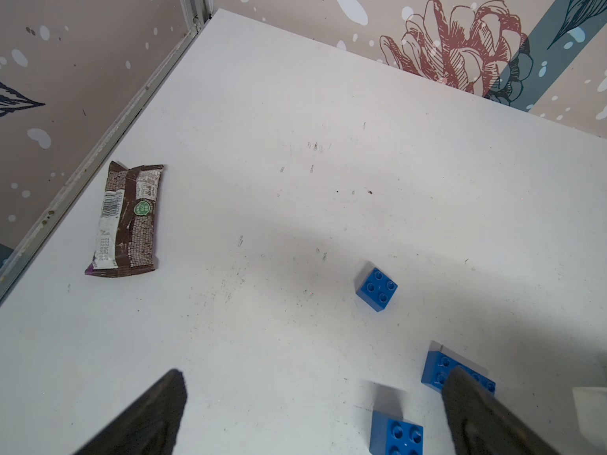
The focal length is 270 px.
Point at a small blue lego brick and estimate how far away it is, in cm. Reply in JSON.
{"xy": [376, 291], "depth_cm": 28.6}
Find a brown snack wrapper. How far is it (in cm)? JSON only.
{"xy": [122, 256], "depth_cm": 26.8}
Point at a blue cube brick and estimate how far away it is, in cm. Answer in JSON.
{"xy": [439, 363], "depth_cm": 26.4}
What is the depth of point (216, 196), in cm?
32.5
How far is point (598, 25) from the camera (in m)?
0.387
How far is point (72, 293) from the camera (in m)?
0.261
